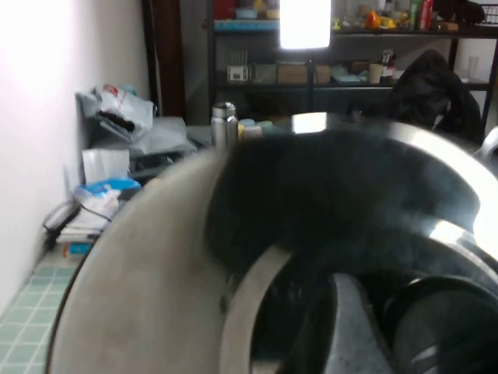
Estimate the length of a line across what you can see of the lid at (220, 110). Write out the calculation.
True size ≈ 8.8 cm
Edge pixels: (212, 110), (235, 110)
Size in the image = 235 − 212 = 23 px
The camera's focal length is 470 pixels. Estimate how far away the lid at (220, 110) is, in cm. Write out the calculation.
Distance = focal length × true size / size in the image = 470 × 8.8 / 23 = 179.8 cm
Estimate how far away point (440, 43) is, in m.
3.399
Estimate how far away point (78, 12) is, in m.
1.475
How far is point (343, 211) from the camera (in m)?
0.143
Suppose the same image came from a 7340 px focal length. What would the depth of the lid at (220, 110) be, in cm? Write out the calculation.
Distance = focal length × true size / size in the image = 7340 × 8.8 / 23 = 2808.3 cm
